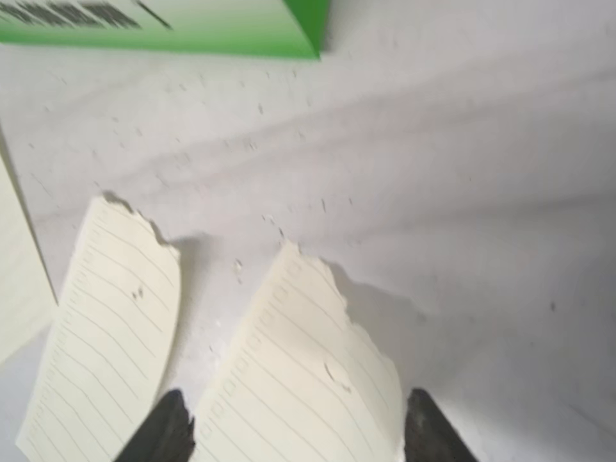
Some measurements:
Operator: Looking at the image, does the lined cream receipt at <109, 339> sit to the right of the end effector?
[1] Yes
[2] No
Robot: [2] No
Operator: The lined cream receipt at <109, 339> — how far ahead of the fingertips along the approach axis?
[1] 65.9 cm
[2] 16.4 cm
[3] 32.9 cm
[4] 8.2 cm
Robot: [4] 8.2 cm
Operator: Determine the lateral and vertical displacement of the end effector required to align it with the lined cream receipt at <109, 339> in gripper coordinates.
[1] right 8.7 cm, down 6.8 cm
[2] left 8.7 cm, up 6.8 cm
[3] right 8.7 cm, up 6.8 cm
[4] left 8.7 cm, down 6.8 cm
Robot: [4] left 8.7 cm, down 6.8 cm
